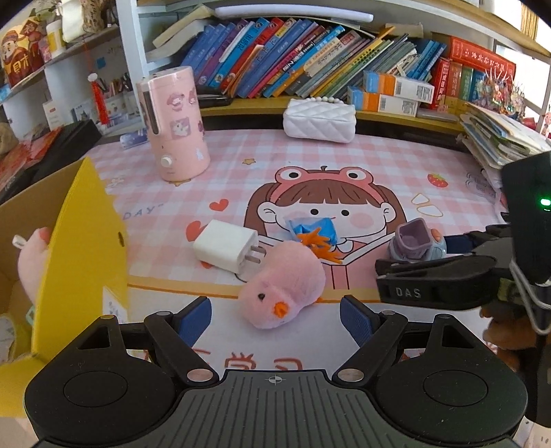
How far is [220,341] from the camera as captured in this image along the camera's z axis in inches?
7.55

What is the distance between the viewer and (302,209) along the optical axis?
0.976ft

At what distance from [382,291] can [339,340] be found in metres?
0.057

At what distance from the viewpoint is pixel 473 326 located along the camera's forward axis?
180 mm

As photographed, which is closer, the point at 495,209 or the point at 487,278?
the point at 487,278

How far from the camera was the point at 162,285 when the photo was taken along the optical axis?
0.753 feet

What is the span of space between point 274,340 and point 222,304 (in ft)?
0.185

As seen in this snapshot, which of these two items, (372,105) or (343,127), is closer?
(343,127)

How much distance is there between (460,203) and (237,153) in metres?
0.354

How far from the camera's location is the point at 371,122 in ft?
1.463

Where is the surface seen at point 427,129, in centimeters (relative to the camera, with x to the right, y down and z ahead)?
(31.4, -22.5, 43.5)

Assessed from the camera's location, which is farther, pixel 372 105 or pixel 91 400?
pixel 372 105

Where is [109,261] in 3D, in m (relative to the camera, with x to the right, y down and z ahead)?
(-0.155, 0.021, 0.200)

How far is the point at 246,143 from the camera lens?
0.423 m

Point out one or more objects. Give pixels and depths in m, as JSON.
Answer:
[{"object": "white quilted purse", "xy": [319, 119], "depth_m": 0.375}, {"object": "pink plush duck", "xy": [284, 291], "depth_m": 0.178}, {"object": "white charger plug", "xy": [226, 249], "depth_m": 0.227}, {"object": "pink cylindrical humidifier", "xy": [174, 122], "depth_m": 0.289}, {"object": "yellow cardboard box", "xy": [86, 248], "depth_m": 0.161}, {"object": "blue wrapped packet", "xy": [311, 227], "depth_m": 0.243}]

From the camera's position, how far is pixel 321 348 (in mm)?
185

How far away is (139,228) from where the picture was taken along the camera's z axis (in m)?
0.288

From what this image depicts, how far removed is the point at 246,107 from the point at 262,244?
337 mm
